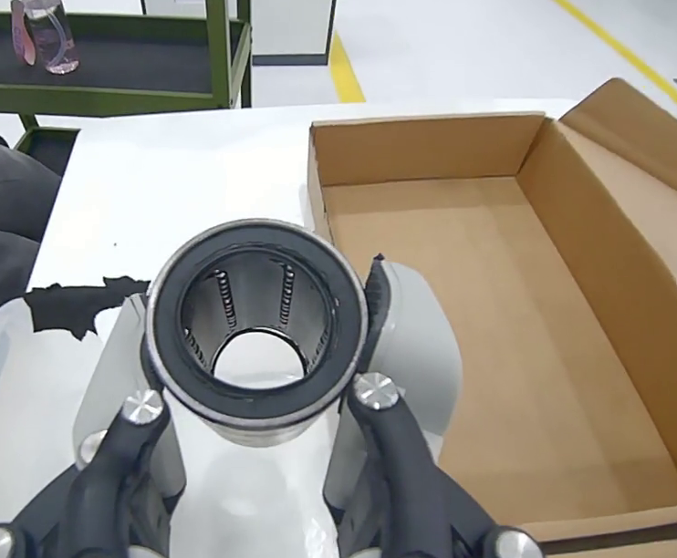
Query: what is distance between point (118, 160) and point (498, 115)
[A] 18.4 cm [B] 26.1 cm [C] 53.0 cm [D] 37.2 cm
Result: [D] 37.2 cm
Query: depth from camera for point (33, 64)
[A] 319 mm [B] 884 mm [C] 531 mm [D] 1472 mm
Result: [B] 884 mm
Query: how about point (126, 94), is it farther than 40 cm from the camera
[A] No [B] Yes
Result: [B] Yes
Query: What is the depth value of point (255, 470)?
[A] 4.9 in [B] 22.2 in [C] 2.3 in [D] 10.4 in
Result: [D] 10.4 in
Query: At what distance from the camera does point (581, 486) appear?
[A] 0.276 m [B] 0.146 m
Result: [A] 0.276 m
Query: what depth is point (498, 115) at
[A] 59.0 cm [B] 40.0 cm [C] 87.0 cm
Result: [B] 40.0 cm
